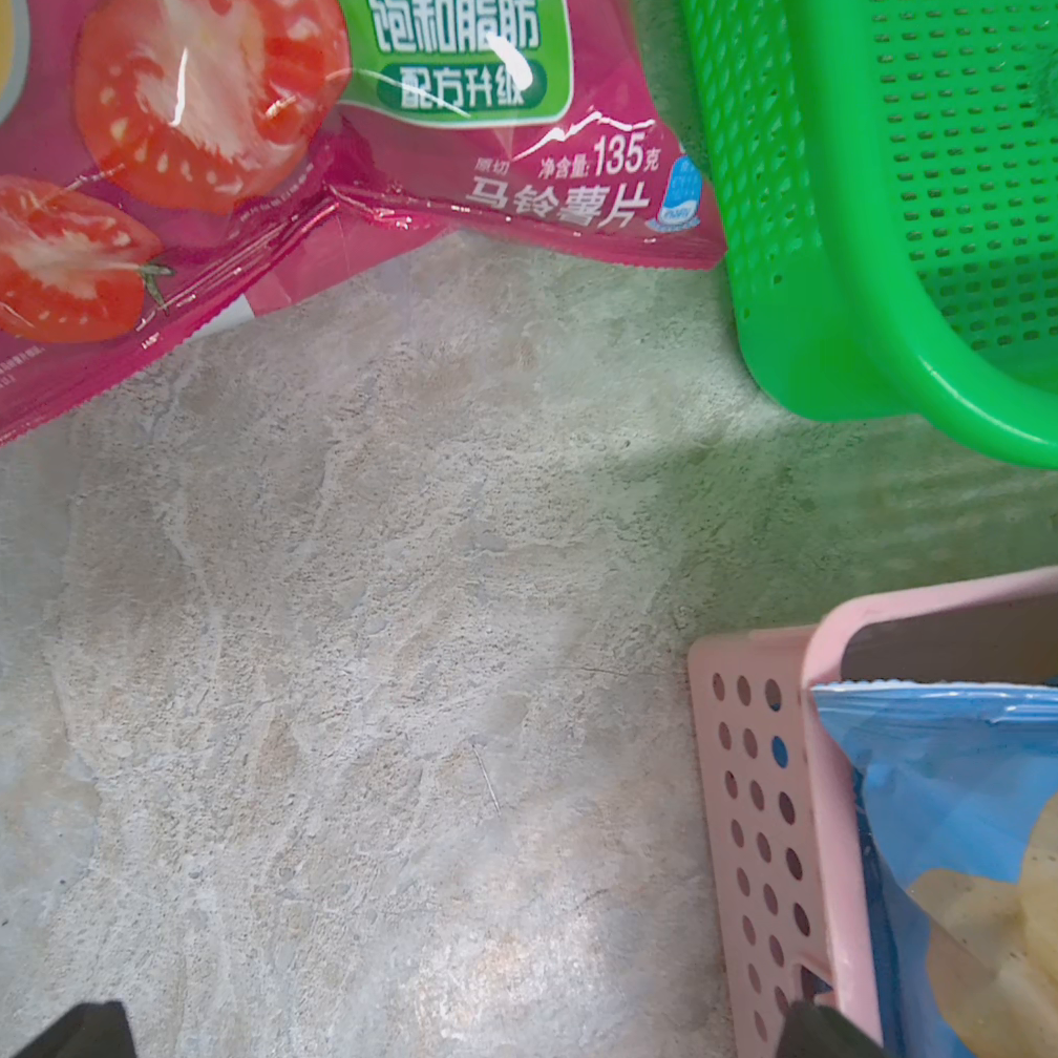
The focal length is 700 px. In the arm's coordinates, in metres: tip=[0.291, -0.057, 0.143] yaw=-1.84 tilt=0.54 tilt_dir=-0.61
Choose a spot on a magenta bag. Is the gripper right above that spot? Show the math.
Magenta bag: at (161, 146)
Going straight down, the gripper lands at: (380, 810)
Error right in the image ≈ -0.050 m
Error up in the image ≈ 0.140 m
Image right, in the arm's axes = (cos(yaw), sin(yaw)) = (cos(-1.84), sin(-1.84)) = (-0.266, -0.964)
Image up, in the arm's axes = (-sin(yaw), cos(yaw)) = (0.964, -0.266)
Move = error right × image right + error up × image up = -0.050 × (-0.266, -0.964) + 0.140 × (0.964, -0.266) = (0.148, 0.011) m
Target = tip + move = (0.291, -0.057) + (0.148, 0.011) = (0.439, -0.046) m
Distance to move = √(0.148² + 0.011²) = 0.148 m
Lined up (within 0.02 m)? 0.148 ≥ 0.02, so no
